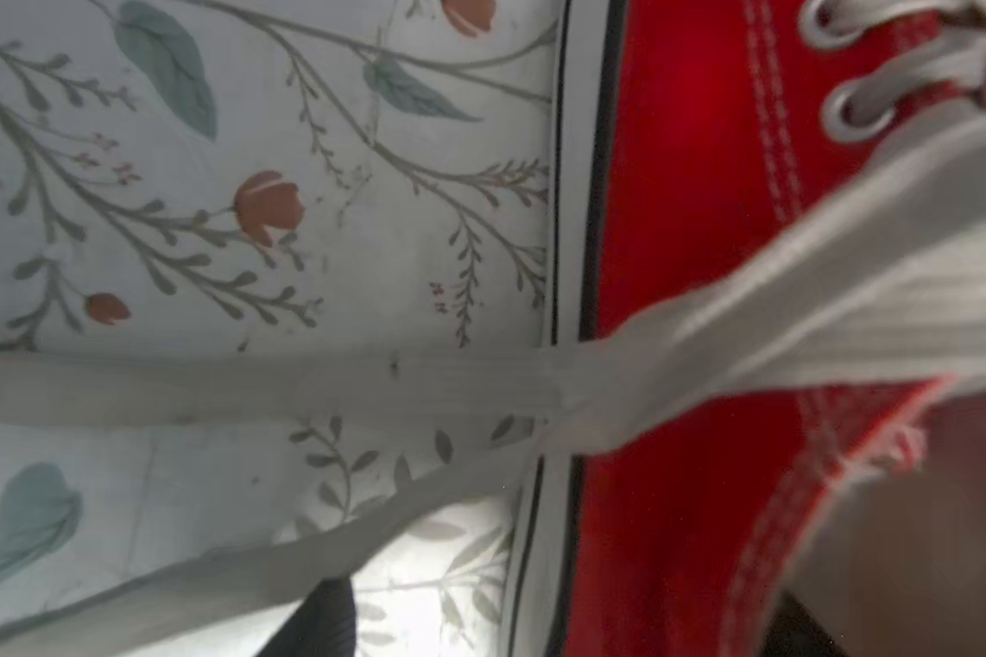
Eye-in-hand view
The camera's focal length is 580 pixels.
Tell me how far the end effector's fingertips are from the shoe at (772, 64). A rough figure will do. ~4 inches.
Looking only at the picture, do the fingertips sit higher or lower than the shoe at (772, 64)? Lower.
